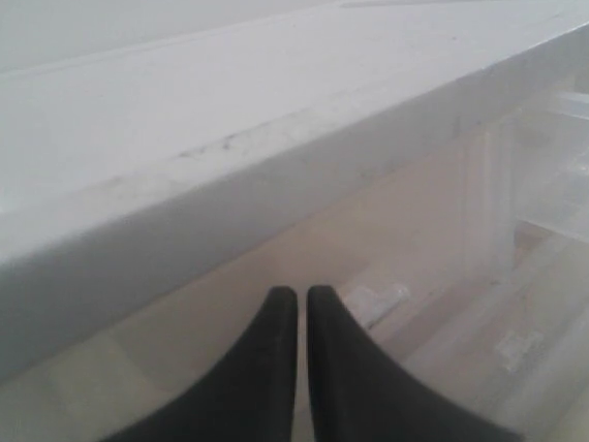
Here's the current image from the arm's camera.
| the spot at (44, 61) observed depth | 298 millimetres. |
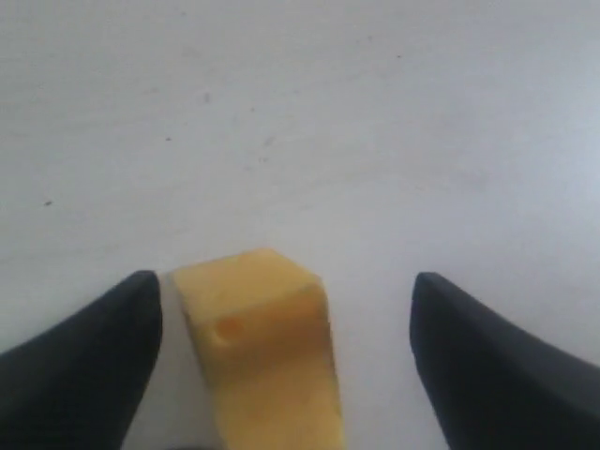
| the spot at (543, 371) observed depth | 66 millimetres. |
